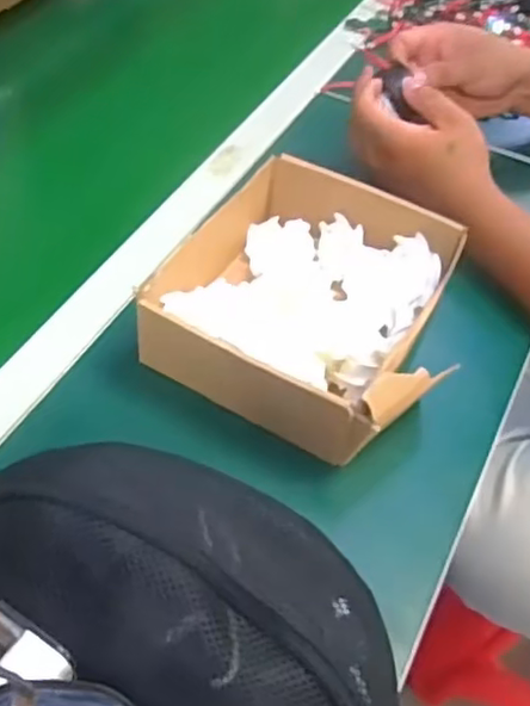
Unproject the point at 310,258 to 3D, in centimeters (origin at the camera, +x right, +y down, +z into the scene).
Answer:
(3.7, -7.8, 63.1)

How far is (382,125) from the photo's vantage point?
0.652 meters

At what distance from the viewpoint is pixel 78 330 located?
568mm

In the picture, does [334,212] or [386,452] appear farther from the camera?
[334,212]

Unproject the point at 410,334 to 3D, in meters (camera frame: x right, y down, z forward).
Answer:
(0.099, -0.012, 0.532)

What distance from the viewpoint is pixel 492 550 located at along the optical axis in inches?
22.80

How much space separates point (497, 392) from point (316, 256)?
0.588 feet

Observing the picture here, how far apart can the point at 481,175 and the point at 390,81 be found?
0.426 feet

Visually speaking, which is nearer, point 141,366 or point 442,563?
point 442,563

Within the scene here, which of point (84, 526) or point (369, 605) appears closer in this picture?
point (84, 526)

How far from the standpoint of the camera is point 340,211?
63.8cm

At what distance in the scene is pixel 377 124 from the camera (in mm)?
654

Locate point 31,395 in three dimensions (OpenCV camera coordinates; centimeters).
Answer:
(-17.1, 3.1, 52.7)

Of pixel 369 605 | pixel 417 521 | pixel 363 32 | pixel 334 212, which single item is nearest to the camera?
pixel 369 605

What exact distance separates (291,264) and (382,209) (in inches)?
3.33

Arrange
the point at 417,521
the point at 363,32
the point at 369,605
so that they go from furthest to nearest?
the point at 363,32
the point at 417,521
the point at 369,605

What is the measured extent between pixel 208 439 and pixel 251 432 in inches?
1.25

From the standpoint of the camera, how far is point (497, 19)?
0.901 metres

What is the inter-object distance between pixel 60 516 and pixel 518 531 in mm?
358

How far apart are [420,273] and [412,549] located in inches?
8.74

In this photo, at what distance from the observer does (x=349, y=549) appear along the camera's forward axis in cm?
47.9

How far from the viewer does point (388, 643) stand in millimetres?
436

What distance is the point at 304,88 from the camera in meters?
0.826
